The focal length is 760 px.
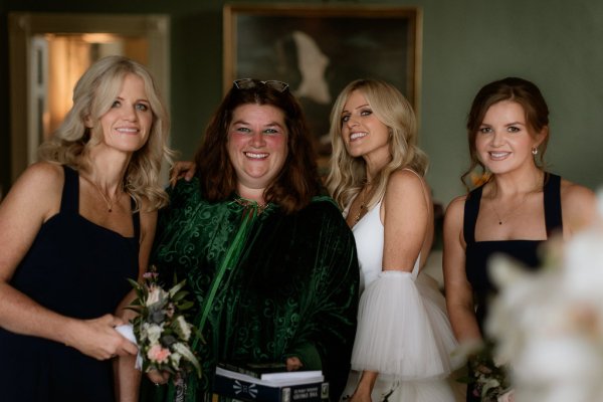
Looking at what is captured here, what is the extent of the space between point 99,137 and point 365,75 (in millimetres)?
6145

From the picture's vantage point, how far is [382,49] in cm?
859

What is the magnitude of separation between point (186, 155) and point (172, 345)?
6.41m

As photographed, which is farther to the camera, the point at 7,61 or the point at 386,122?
the point at 7,61

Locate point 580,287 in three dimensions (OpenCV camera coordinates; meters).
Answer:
(0.29, 0.09, 0.79)

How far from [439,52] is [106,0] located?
12.5 ft

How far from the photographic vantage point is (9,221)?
2496 millimetres

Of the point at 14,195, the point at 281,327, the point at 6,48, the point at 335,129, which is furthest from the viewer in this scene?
the point at 6,48

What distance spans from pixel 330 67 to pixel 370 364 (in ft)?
19.4

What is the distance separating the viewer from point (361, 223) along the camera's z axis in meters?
3.39

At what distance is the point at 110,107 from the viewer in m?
2.79

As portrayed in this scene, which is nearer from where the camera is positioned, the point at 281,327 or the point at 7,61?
the point at 281,327

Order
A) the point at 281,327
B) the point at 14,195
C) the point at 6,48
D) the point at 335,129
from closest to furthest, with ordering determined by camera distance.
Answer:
the point at 14,195 → the point at 281,327 → the point at 335,129 → the point at 6,48

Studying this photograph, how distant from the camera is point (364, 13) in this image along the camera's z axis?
8500 mm

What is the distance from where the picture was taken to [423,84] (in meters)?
8.71

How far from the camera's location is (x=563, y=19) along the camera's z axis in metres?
8.65

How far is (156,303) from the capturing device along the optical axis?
2.51m

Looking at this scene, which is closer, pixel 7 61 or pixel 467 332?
pixel 467 332

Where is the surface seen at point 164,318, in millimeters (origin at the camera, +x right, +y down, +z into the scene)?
(-451, 385, 2498)

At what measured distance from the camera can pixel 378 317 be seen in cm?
319

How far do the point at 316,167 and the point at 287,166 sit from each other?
137mm

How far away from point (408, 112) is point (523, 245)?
0.95 m

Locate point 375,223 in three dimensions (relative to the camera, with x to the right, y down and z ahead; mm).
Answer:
(325, 99, 3340)
